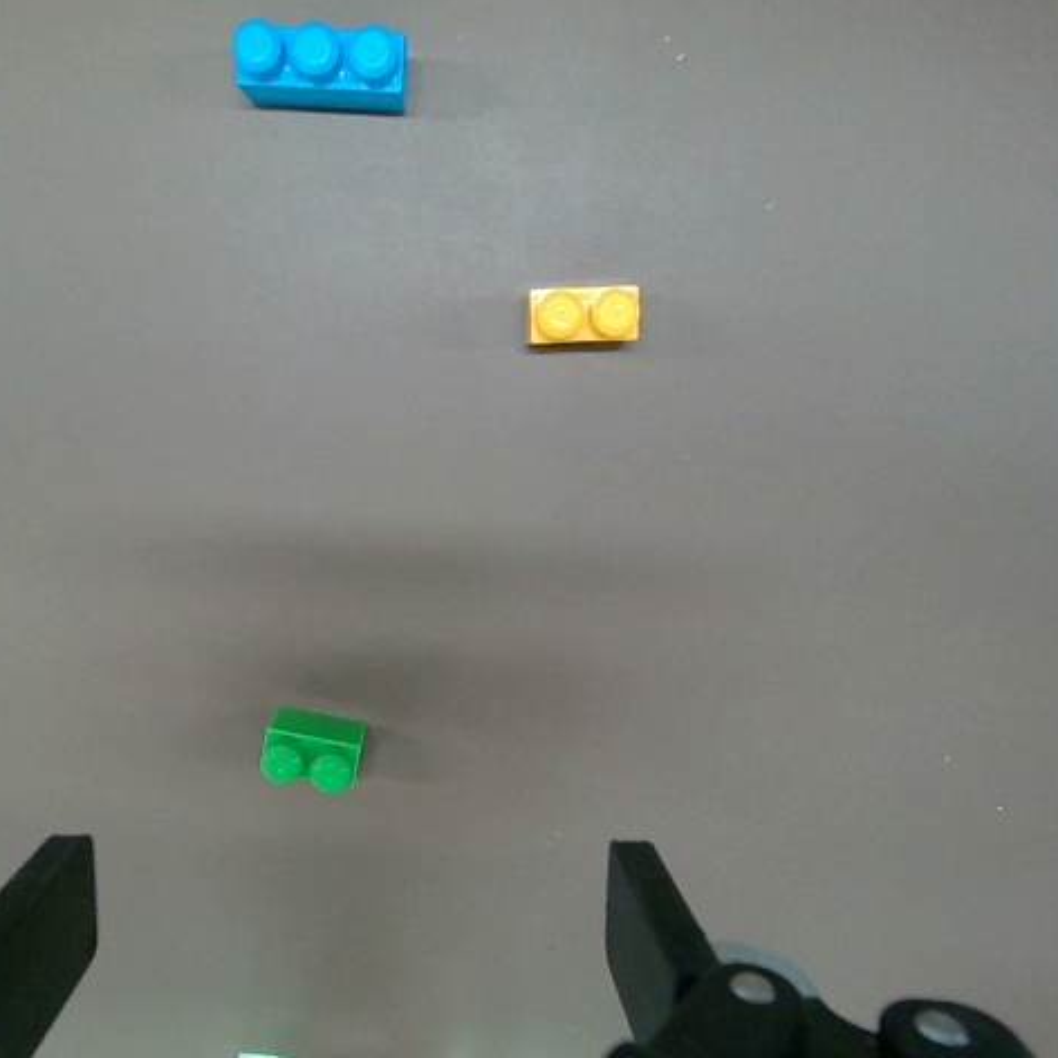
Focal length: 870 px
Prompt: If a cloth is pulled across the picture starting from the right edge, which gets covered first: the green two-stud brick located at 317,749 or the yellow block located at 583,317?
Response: the yellow block

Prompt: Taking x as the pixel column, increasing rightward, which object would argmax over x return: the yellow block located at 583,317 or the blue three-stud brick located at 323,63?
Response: the yellow block

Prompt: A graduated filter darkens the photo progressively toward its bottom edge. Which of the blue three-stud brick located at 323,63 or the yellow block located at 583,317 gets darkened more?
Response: the yellow block

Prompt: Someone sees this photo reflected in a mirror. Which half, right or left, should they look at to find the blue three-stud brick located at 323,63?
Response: right

